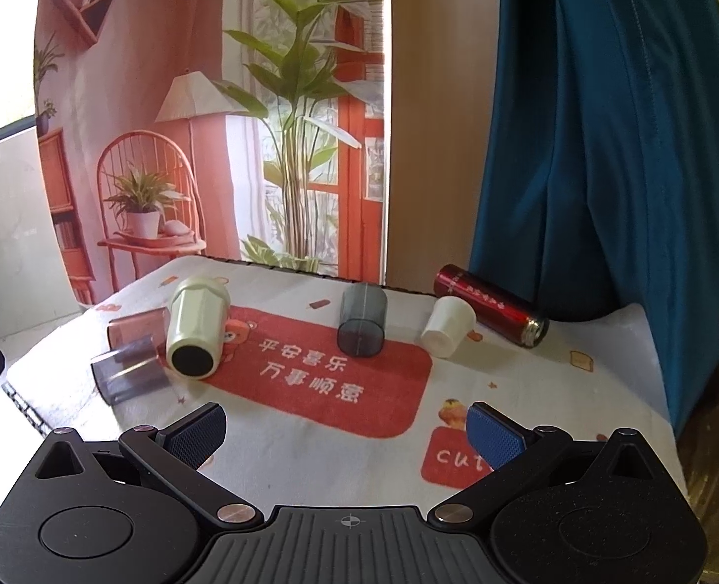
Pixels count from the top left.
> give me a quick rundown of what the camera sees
Several cups and bottles are lying on a white cloth with red printed patches and Chinese text. Behind them is a printed backdrop of a pink room with a chair, lamp and plants, with a blue curtain on the right. The black gripper fingers are at the bottom of the frame.
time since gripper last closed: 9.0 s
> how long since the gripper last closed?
It last closed 9.0 s ago.
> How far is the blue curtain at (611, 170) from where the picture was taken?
14.2in
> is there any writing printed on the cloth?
Yes, there's white lettering on its red patches.
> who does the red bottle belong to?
Can't tell who owns it from a photo.
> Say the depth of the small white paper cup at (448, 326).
18.5in
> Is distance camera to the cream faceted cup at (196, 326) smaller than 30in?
yes
